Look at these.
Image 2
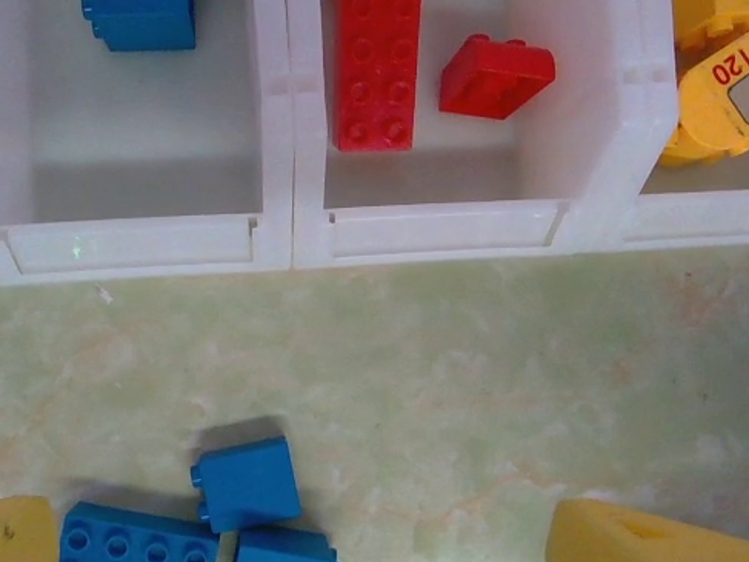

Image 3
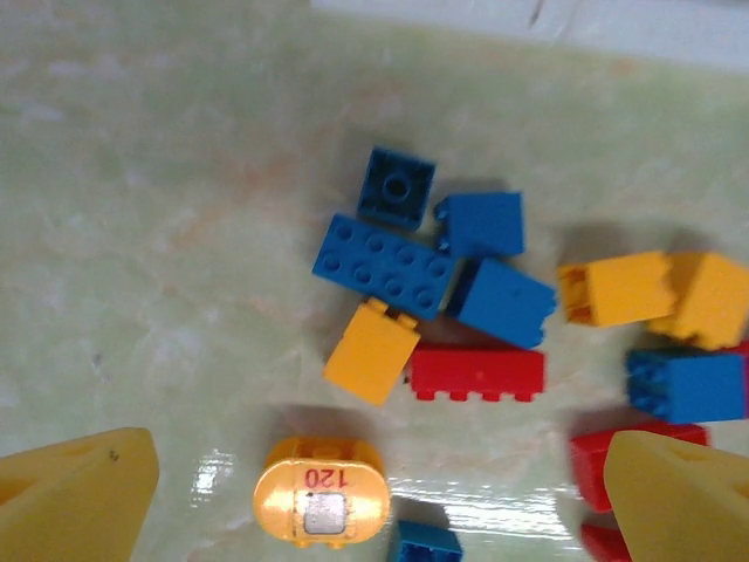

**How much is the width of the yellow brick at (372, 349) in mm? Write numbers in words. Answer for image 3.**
Thirty-two millimetres.

